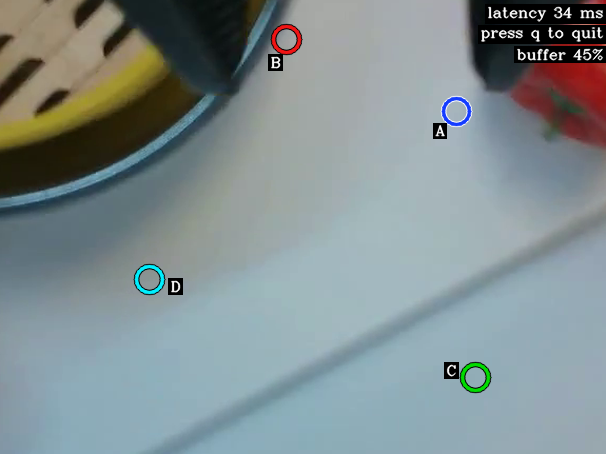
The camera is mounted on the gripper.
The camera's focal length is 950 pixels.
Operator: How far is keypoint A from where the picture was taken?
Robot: ~0.425m.
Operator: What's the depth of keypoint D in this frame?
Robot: ~0.440m.
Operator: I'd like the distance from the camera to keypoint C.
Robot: ~0.370m.
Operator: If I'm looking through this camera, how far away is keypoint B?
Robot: ~0.411m.
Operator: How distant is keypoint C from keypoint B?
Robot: ~0.164m.
